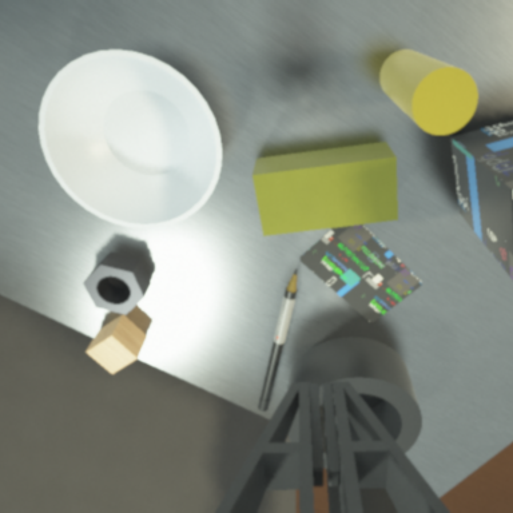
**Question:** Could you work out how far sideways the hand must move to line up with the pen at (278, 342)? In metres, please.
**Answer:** 0.021 left

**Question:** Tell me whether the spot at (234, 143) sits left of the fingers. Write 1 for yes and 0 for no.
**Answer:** 1

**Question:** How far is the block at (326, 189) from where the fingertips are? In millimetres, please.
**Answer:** 187

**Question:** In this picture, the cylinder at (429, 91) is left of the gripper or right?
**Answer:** right

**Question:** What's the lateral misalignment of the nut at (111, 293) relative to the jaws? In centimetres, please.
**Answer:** 14.8 left

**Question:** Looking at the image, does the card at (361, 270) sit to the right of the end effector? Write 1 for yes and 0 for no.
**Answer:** 1

